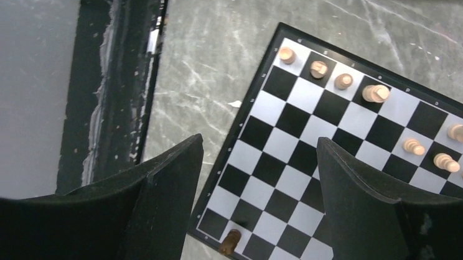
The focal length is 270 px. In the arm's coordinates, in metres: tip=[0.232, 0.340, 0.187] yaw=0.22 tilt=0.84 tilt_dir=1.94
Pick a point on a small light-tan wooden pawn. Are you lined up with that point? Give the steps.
Small light-tan wooden pawn: at (444, 162)
Going straight down, the gripper lands at: (288, 119)
Error right in the image ≈ 0.159 m
Error up in the image ≈ -0.040 m
Image right, in the arm's axes = (cos(yaw), sin(yaw)) = (cos(0.22), sin(0.22)) = (0.976, 0.218)
Image up, in the arm's axes = (-sin(yaw), cos(yaw)) = (-0.218, 0.976)
Move = error right × image right + error up × image up = 0.159 × (0.976, 0.218) + (-0.040) × (-0.218, 0.976) = (0.164, -0.004) m
Goal = tip + move = (0.232, 0.340) + (0.164, -0.004) = (0.396, 0.336) m
Length of the move = √(0.164² + (-0.004)²) = 0.164 m
Lined up (within 0.02 m)? 0.164 ≥ 0.02, so no
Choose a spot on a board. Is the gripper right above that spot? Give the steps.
Board: at (261, 198)
Going straight down, the gripper lands at: (288, 119)
Error right in the image ≈ -0.031 m
Error up in the image ≈ -0.093 m
Image right, in the arm's axes = (cos(yaw), sin(yaw)) = (cos(0.22), sin(0.22)) = (0.976, 0.218)
Image up, in the arm's axes = (-sin(yaw), cos(yaw)) = (-0.218, 0.976)
Move = error right × image right + error up × image up = -0.031 × (0.976, 0.218) + (-0.093) × (-0.218, 0.976) = (-0.010, -0.098) m
Goal = tip + move = (0.232, 0.340) + (-0.010, -0.098) = (0.222, 0.242) m
Length of the move = √((-0.010)² + (-0.098)²) = 0.099 m
Lined up (within 0.02 m)? 0.099 ≥ 0.02, so no
